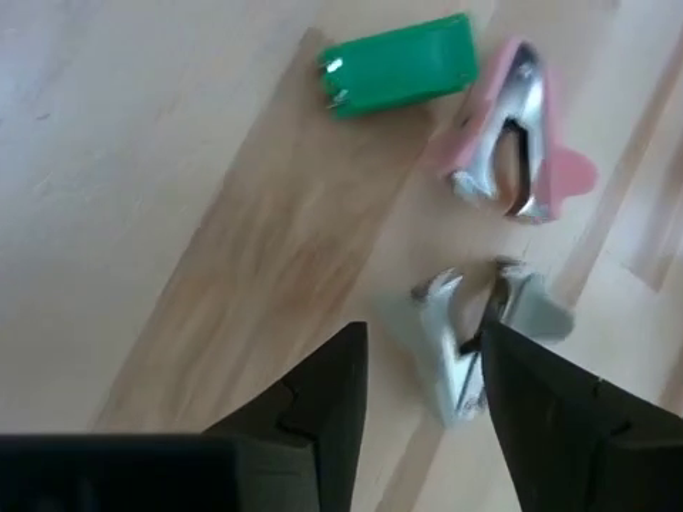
Q: you need to point at the pink stapler remover - up or down in your camera picture?
A: up
Q: What's the approach-axis offset to the pink stapler remover from the fingertips, in centimeters? Just the number.
A: 4.4
Q: Left or right: where is the pink stapler remover relative to the jaws?
A: right
